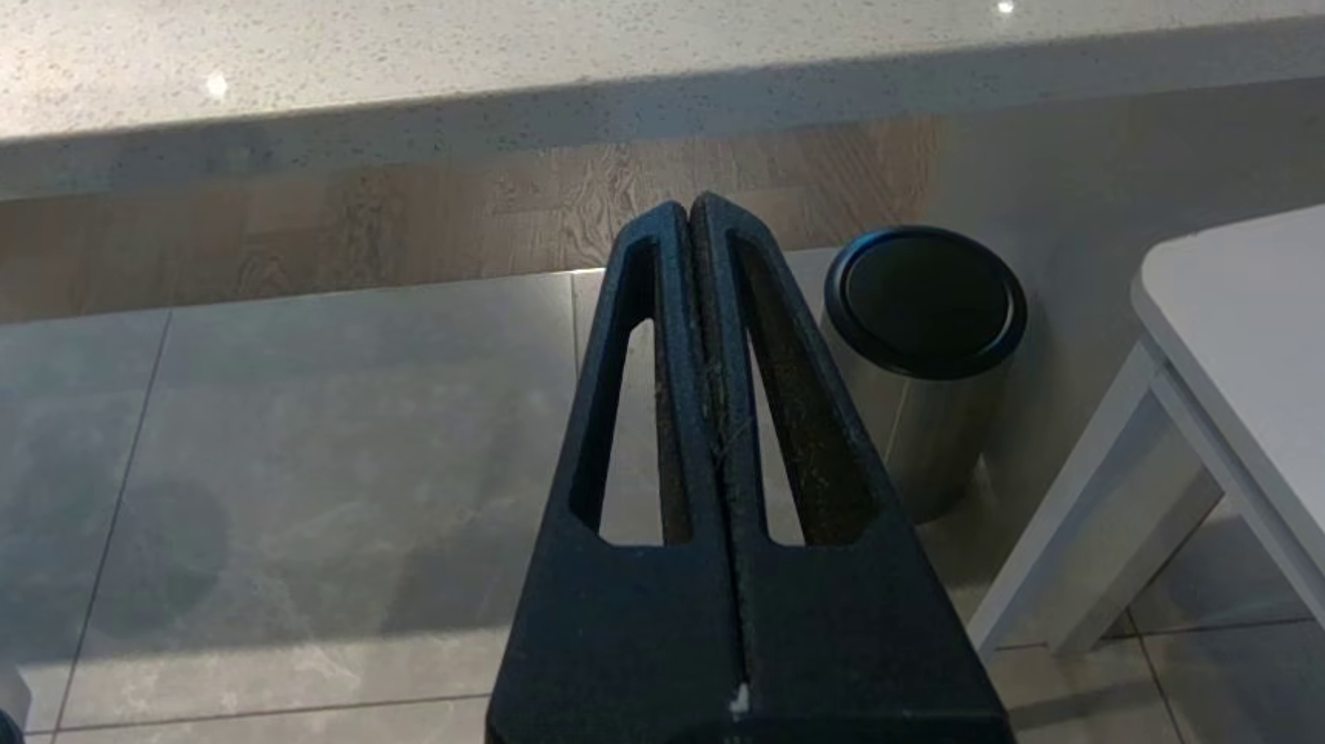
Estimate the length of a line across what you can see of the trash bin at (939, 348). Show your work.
True span: about 25.1 cm
Edges: (884, 229), (983, 443)
Apparent span = sqrt((983 - 884)^2 + (443 - 229)^2) = 236 px
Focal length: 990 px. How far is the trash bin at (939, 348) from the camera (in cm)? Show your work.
Depth = focal length * true span / apparent span = 990 * 25.1 / 236 = 105.3 cm
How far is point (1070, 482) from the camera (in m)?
0.583
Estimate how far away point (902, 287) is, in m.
1.007
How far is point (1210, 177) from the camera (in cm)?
71.0
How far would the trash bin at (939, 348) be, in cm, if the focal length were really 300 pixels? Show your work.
Depth = focal length * true span / apparent span = 300 * 25.1 / 236 = 31.9 cm
